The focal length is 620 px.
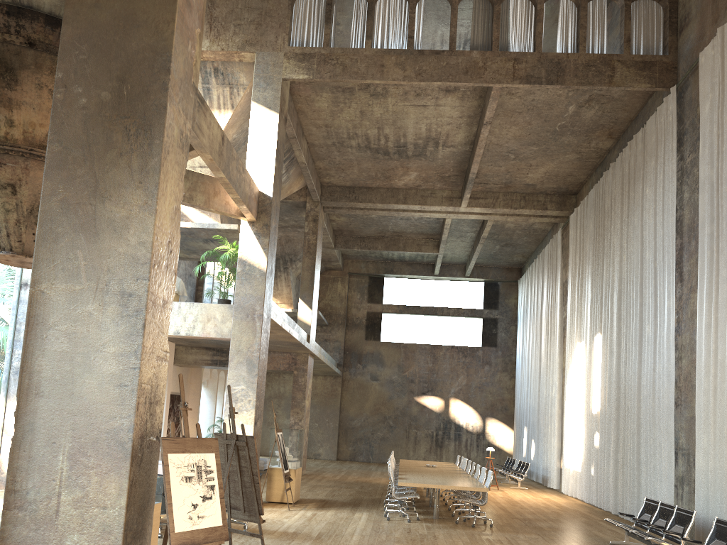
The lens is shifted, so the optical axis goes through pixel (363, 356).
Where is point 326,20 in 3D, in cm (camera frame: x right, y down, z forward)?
(-77, -705, 1306)

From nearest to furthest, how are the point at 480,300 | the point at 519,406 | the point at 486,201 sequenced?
the point at 486,201, the point at 519,406, the point at 480,300

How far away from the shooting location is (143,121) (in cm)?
568

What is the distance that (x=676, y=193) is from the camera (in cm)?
1218

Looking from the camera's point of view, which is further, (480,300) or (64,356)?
(480,300)

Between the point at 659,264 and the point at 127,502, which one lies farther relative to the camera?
the point at 659,264

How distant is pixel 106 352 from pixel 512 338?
2509cm

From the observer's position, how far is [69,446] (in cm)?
539

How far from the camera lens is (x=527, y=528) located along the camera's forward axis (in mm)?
11729

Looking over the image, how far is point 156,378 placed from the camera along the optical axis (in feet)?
19.0

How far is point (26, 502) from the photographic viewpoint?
5.36 m

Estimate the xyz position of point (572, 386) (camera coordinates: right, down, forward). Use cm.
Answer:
(613, 87, 1829)

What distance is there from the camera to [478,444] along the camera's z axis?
2837 cm

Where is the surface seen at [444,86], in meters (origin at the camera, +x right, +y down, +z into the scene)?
(1.80, -6.05, 13.94)

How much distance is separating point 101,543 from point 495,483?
17684mm

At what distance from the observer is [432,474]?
44.4 ft

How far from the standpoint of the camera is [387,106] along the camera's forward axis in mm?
15001

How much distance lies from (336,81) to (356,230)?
11888mm

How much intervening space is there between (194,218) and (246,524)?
8762 mm

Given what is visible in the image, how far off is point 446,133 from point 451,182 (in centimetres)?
321

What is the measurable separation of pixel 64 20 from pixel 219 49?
8.02 meters

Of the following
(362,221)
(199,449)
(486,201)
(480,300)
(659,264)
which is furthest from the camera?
(480,300)
